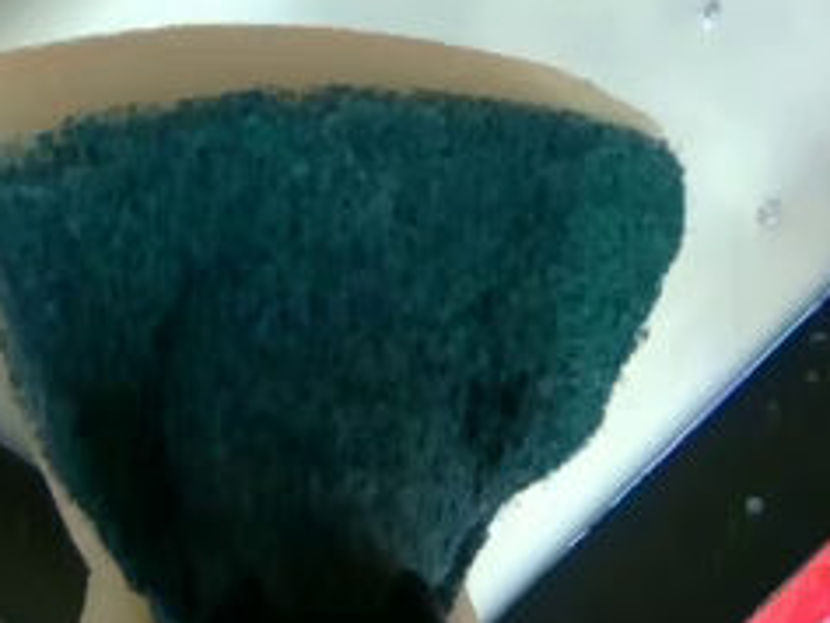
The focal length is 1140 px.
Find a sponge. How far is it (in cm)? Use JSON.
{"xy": [320, 274], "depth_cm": 8.4}
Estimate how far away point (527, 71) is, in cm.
20.2
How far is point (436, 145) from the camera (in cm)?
8.5
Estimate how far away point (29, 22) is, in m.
0.170
